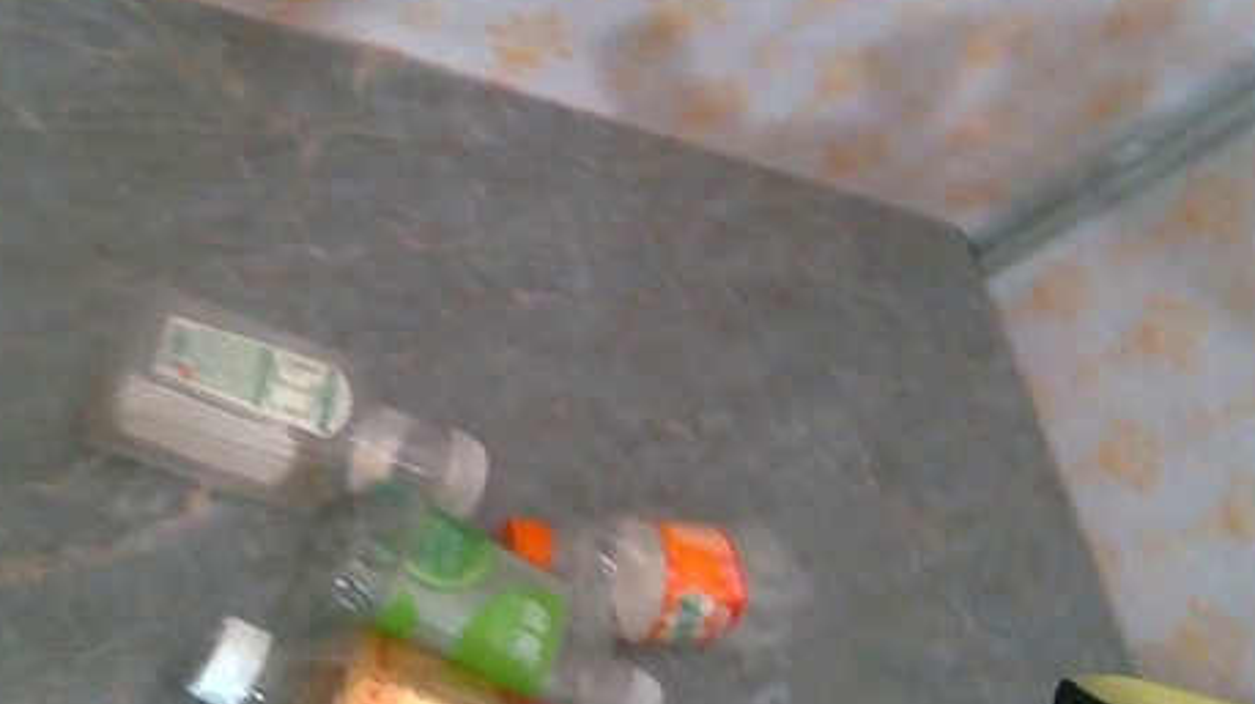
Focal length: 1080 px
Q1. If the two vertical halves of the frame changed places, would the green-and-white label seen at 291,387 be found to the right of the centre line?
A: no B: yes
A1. B

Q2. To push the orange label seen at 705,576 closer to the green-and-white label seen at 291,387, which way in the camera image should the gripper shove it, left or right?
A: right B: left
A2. B

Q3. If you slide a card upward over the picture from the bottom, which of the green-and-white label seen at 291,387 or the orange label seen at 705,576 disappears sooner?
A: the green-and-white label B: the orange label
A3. B

